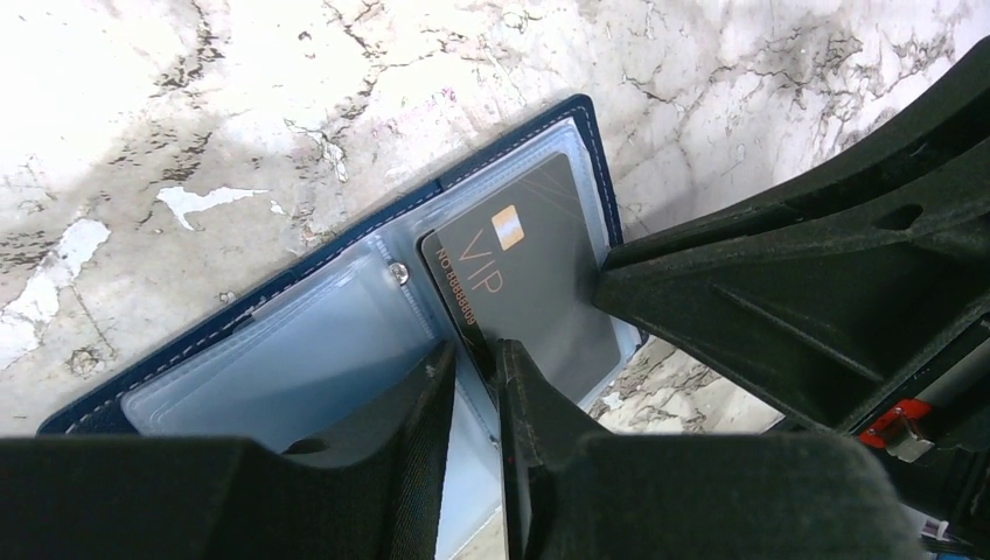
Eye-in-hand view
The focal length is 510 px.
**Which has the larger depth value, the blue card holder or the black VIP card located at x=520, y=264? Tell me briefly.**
the black VIP card

